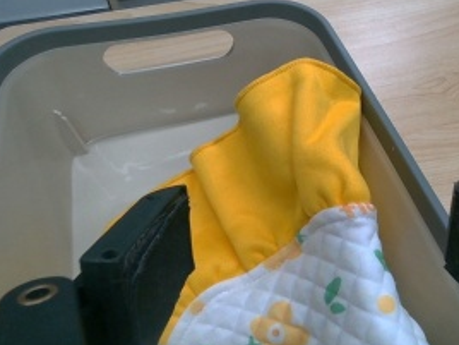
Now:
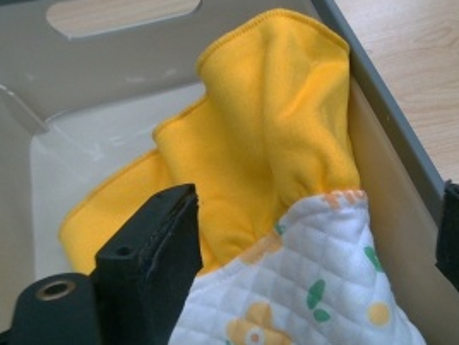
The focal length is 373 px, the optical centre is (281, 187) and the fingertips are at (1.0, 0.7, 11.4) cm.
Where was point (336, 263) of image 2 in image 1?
[351, 262]
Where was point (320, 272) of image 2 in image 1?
[337, 271]
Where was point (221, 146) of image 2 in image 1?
[249, 169]
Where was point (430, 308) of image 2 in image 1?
[426, 313]
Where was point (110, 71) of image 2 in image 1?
[149, 103]
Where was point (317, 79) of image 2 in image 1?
[336, 114]
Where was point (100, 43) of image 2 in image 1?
[144, 79]
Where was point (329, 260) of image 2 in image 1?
[345, 260]
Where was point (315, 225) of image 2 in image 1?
[334, 232]
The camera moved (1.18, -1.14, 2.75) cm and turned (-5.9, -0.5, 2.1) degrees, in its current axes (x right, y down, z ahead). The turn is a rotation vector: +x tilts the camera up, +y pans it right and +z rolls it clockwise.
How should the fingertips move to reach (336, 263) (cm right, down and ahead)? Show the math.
In image 1: (351, 262)
Lens distortion: small
Corrected for the turn = (351, 262) rotated by (5.9, 0.5, -2.1) degrees = (355, 220)
Parallax in y = 220 - 263 = -43 px
Pixels from centre = 220 - 187 = 33 px
Depth = (focal length · move down - pixels from centre · move ahead) / parallax = (373 · (-1.14) - 33 · 2.75) / (-43) = (-425.22 - 90.75) / (-43) = -515.97 / (-43) = 12.0 cm
Right of the camera = (x - centre x) · depth / focal length = (336 - 281) · 12.0 / 373 = 1.8 cm
Down from the camera = (y - centre y) · depth / focal length = (263 - 187) · 12.0 / 373 = 2.4 cm
Offset = (right, down, depth) - fingertips = (1.8, 2.4, 12.0) - (1.0, 0.7, 11.4) = (0.8, 1.7, 0.6) cm
Would the fingertips close on that exact spot? no
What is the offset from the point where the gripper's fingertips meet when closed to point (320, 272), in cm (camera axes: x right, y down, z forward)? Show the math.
In image 1: (337, 271)
Lens distortion: small
Corrected for the turn = (337, 271) rotated by (5.9, 0.5, -2.1) degrees = (342, 229)
Parallax in y = 229 - 272 = -43 px
Pixels from centre = 229 - 187 = 42 px
Depth = (focal length · move down - pixels from centre · move ahead) / parallax = (373 · (-1.14) - 42 · 2.75) / (-43) = (-425.22 - 115.5) / (-43) = -540.72 / (-43) = 12.6 cm
Right of the camera = (x - centre x) · depth / focal length = (320 - 281) · 12.6 / 373 = 1.3 cm
Down from the camera = (y - centre y) · depth / focal length = (272 - 187) · 12.6 / 373 = 2.9 cm
Offset = (right, down, depth) - fingertips = (1.3, 2.9, 12.6) - (1.0, 0.7, 11.4) = (0.3, 2.2, 1.2) cm
Would the fingertips close on that exact spot? no
